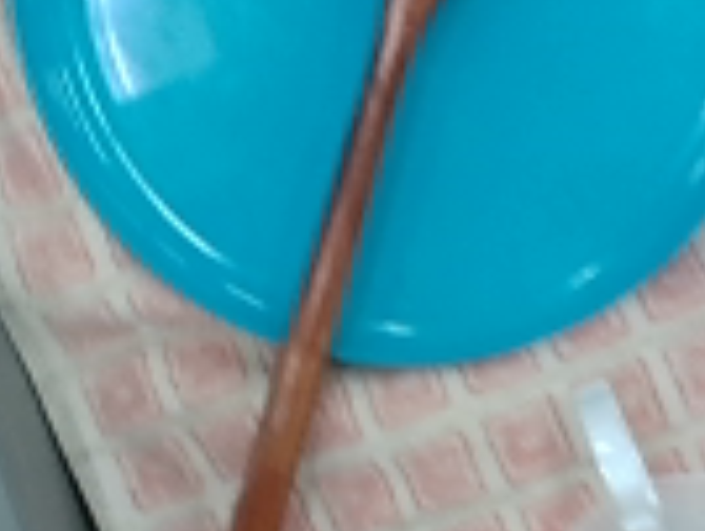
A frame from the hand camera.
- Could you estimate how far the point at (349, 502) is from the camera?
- Depth: 0.383 m.
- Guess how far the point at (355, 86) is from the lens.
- 0.374 m, roughly.
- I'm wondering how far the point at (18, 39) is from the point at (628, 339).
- Looks like 0.156 m.
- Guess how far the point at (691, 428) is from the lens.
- Around 0.370 m.
